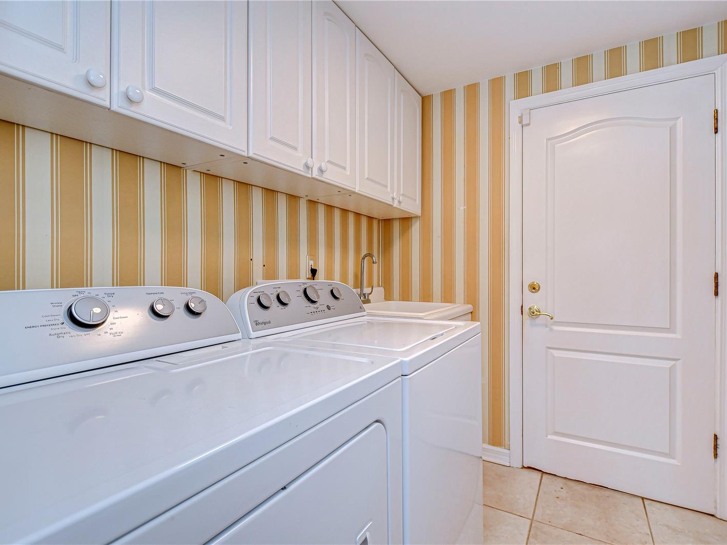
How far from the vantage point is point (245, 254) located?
1583mm

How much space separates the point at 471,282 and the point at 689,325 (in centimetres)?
111

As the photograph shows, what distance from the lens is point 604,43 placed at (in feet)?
6.38

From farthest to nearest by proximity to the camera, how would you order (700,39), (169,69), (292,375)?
1. (700,39)
2. (169,69)
3. (292,375)

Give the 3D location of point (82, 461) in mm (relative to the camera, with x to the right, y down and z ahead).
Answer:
(-315, 212, 428)

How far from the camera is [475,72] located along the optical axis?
226 centimetres

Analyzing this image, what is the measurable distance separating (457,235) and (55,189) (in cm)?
201

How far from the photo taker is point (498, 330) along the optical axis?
7.47 ft

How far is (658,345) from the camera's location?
1.85 m

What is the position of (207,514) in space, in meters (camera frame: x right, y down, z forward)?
(-0.19, 0.29, 0.46)

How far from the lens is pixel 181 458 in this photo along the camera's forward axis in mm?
438

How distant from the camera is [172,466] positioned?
0.42 metres

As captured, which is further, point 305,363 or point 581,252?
point 581,252

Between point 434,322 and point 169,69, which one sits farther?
point 434,322

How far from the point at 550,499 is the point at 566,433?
0.37m

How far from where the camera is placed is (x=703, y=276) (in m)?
1.75

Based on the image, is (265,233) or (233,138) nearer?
(233,138)

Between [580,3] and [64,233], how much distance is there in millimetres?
2216

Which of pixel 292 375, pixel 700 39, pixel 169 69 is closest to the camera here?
pixel 292 375

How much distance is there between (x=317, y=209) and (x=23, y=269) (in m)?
1.23

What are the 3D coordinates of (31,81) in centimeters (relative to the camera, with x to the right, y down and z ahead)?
(-66, -38, 76)

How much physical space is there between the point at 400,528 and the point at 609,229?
185 centimetres

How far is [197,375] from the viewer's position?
79cm
